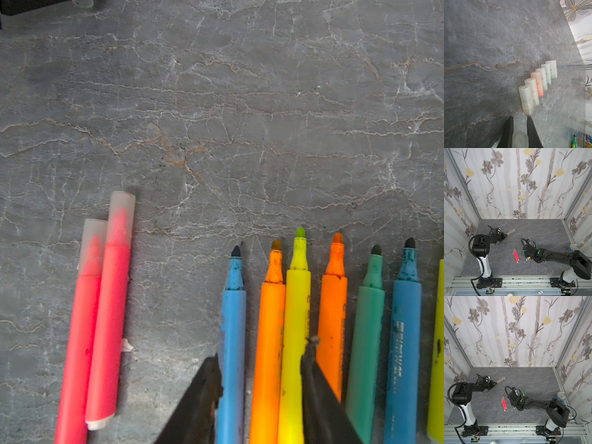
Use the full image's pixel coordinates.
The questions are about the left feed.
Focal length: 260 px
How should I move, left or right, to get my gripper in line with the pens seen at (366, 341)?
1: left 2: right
2: right
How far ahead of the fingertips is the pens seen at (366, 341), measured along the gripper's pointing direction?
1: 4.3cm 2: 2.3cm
1: 4.3cm
